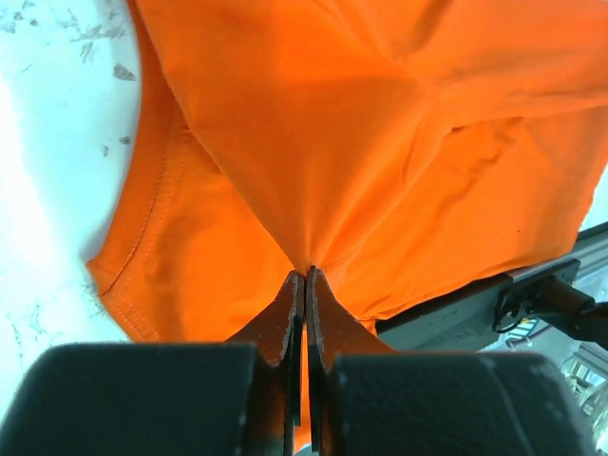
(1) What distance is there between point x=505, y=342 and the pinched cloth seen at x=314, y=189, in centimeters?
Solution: Roughly 53.8cm
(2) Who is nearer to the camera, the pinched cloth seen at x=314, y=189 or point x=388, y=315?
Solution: The pinched cloth seen at x=314, y=189
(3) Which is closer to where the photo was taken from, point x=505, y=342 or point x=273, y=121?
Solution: Point x=273, y=121
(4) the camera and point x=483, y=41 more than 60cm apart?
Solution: No
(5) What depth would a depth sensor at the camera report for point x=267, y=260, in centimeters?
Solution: Roughly 27.1cm
